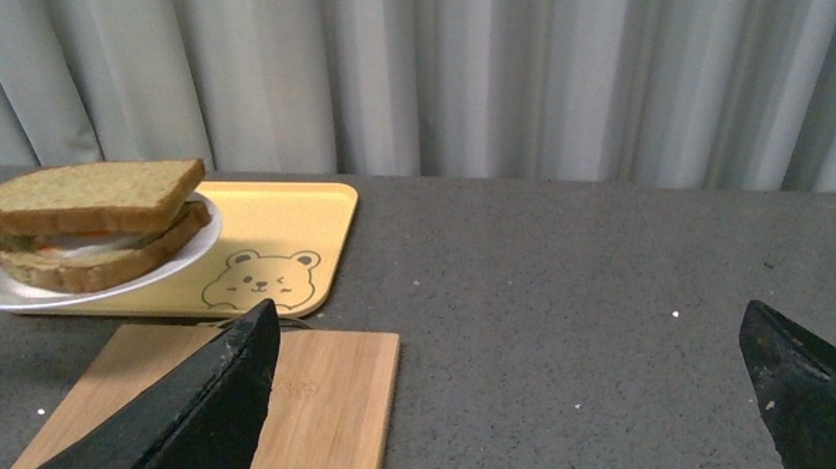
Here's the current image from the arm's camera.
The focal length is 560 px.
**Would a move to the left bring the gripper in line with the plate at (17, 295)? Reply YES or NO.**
YES.

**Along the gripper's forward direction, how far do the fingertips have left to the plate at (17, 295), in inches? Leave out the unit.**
8.9

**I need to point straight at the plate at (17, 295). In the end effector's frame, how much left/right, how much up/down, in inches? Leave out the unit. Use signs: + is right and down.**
[-12.5, 7.6]

